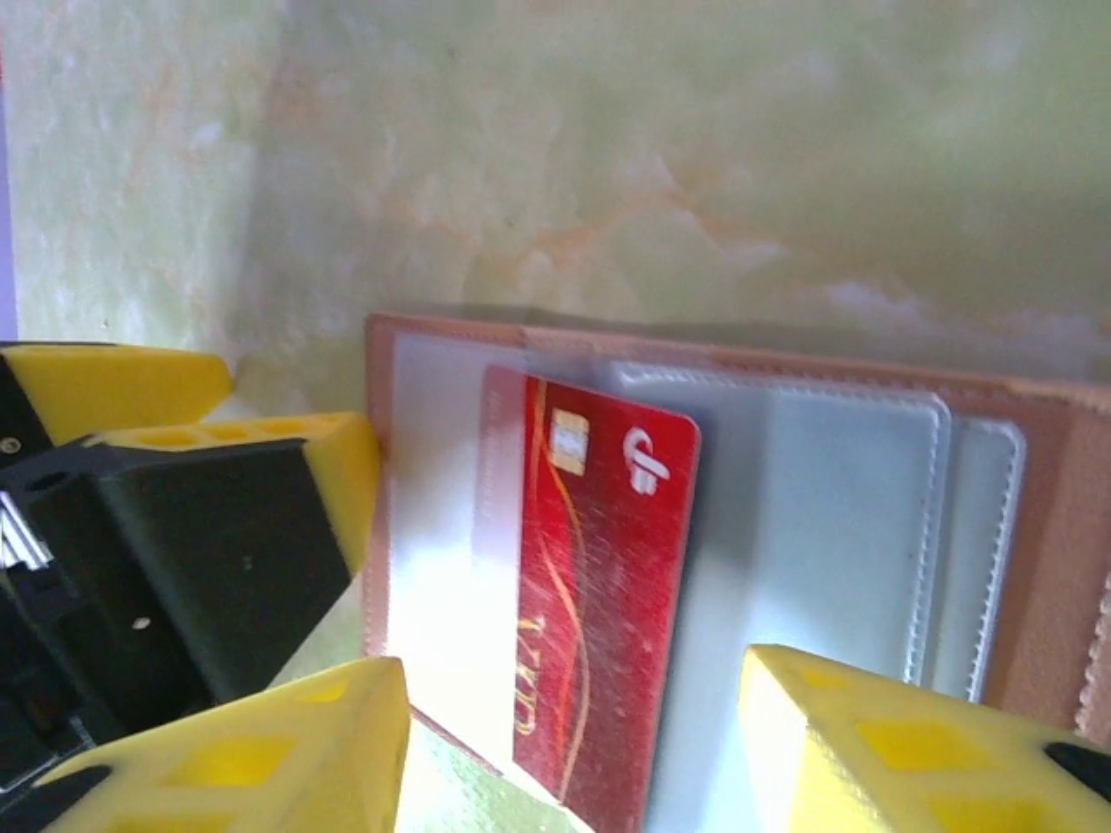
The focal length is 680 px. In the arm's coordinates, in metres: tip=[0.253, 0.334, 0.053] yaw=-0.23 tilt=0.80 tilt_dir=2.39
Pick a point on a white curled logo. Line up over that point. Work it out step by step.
White curled logo: at (646, 469)
Spot straight below the gripper: (714, 607)
Error right in the picture: about -0.011 m
Error up in the picture: about 0.024 m
Picture right, in the arm's axes = (cos(yaw), sin(yaw)) = (cos(-0.23), sin(-0.23)) = (0.974, -0.228)
Picture up, in the arm's axes = (-sin(yaw), cos(yaw)) = (0.228, 0.974)
Move = error right * picture right + error up * picture up = -0.011 * (0.974, -0.228) + 0.024 * (0.228, 0.974) = (-0.005, 0.026) m
New position = tip + move = (0.253, 0.334) + (-0.005, 0.026) = (0.248, 0.360) m
Length of the move = sqrt((-0.005)^2 + 0.026^2) = 0.026 m
Already lined up (within 0.02 m)? 0.026 >= 0.02, so no
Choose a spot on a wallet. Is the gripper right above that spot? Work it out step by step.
Wallet: at (900, 521)
Spot straight below the gripper: (714, 607)
Error right in the picture: about 0.030 m
Error up in the picture: about 0.019 m
Picture right, in the arm's axes = (cos(yaw), sin(yaw)) = (cos(-0.23), sin(-0.23)) = (0.974, -0.228)
Picture up, in the arm's axes = (-sin(yaw), cos(yaw)) = (0.228, 0.974)
Move = error right * picture right + error up * picture up = 0.030 * (0.974, -0.228) + 0.019 * (0.228, 0.974) = (0.034, 0.012) m
New position = tip + move = (0.253, 0.334) + (0.034, 0.012) = (0.287, 0.346) m
Length of the move = sqrt(0.034^2 + 0.012^2) = 0.036 m
Lined up (within 0.02 m)? 0.036 >= 0.02, so no
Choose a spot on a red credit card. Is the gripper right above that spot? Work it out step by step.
Red credit card: at (611, 464)
Spot straight below the gripper: (714, 607)
Error right in the picture: about -0.018 m
Error up in the picture: about 0.025 m
Picture right, in the arm's axes = (cos(yaw), sin(yaw)) = (cos(-0.23), sin(-0.23)) = (0.974, -0.228)
Picture up, in the arm's axes = (-sin(yaw), cos(yaw)) = (0.228, 0.974)
Move = error right * picture right + error up * picture up = -0.018 * (0.974, -0.228) + 0.025 * (0.228, 0.974) = (-0.012, 0.028) m
New position = tip + move = (0.253, 0.334) + (-0.012, 0.028) = (0.241, 0.362) m
Length of the move = sqrt((-0.012)^2 + 0.028^2) = 0.030 m
Lined up (within 0.02 m)? 0.030 >= 0.02, so no
